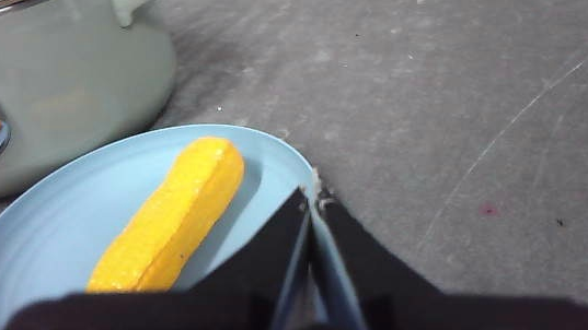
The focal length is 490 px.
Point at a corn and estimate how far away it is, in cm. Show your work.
Position in the image: (173, 219)
Edge pixels: (144, 204), (199, 246)
Span in the image = √((199 − 144)² + (246 − 204)²) = 69 px
True span ≈ 3.8 cm
Depth = focal length × true span ÷ span in the image = 490 × 3.8 ÷ 69 = 27.0 cm
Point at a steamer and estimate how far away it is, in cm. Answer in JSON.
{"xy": [53, 71], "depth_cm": 31.6}
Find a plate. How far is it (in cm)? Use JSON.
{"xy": [42, 236], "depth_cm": 30.4}
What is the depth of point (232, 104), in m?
0.434
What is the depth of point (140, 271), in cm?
23.8
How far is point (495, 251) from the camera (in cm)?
26.5
